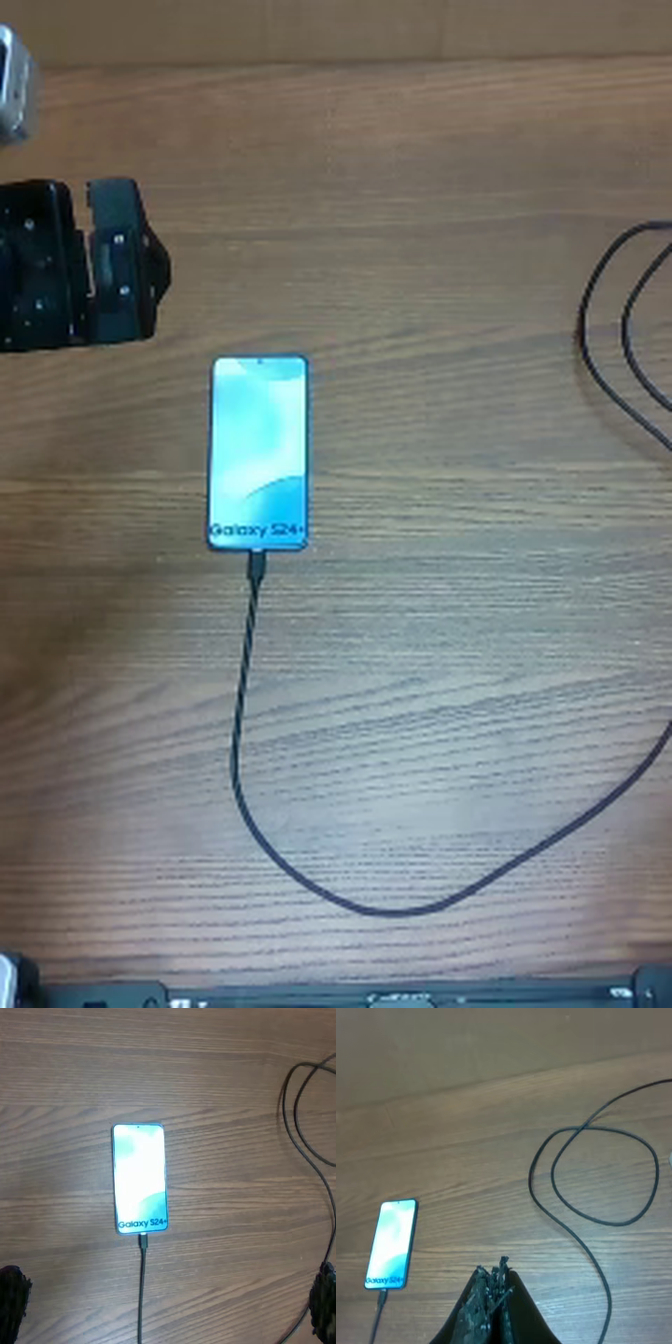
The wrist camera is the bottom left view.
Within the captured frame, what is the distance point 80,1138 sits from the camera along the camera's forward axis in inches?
17.02

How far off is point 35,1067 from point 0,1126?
9.4cm

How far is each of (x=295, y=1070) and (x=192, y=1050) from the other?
0.661 ft

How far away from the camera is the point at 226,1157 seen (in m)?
0.495

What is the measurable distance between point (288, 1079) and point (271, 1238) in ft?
0.941

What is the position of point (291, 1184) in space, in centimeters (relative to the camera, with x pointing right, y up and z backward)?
(21.7, -1.6, -52.8)

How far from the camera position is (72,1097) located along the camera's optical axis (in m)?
0.434

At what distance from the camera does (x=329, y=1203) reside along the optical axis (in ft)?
1.800

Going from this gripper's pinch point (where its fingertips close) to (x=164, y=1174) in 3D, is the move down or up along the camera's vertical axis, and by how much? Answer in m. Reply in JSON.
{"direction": "up", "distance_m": 0.036}

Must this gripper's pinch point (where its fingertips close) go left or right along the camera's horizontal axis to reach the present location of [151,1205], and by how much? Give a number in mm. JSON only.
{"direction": "left", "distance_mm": 24}

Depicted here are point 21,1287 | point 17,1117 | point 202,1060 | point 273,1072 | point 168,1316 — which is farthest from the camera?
point 273,1072

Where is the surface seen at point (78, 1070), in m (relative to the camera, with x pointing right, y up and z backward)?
(-0.129, 0.153, -0.439)

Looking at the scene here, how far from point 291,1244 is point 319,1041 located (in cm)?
38.9

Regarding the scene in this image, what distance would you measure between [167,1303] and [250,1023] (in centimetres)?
48.8

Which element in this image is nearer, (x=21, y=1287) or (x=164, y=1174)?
(x=21, y=1287)

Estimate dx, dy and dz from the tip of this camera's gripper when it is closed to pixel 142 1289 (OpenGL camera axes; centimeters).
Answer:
(-3.8, -13.1, -34.5)

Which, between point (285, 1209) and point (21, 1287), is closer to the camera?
point (21, 1287)

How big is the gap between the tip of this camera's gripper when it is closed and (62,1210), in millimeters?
354

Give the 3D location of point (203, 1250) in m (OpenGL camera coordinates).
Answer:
(0.056, -0.116, -0.472)

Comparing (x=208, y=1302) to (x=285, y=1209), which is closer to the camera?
(x=208, y=1302)

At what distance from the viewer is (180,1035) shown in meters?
0.490

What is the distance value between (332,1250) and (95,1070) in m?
0.507

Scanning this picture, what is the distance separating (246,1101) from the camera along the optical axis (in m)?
0.515

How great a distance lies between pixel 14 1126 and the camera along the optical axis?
1.342ft

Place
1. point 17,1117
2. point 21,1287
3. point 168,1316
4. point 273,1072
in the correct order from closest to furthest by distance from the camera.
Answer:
point 21,1287, point 17,1117, point 168,1316, point 273,1072

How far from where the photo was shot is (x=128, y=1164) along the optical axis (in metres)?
0.441

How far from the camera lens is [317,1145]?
0.550m
